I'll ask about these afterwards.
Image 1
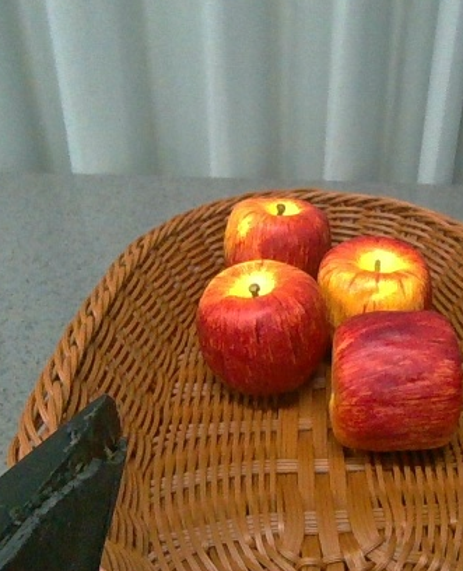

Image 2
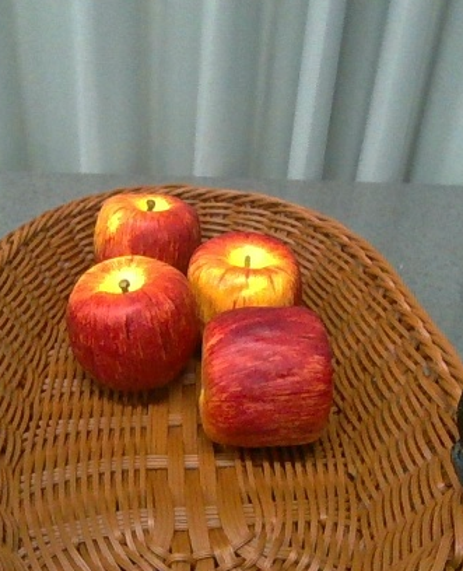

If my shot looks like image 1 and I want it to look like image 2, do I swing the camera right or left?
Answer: right
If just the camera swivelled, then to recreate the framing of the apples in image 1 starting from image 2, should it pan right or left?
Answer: left
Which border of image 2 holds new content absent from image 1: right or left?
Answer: right
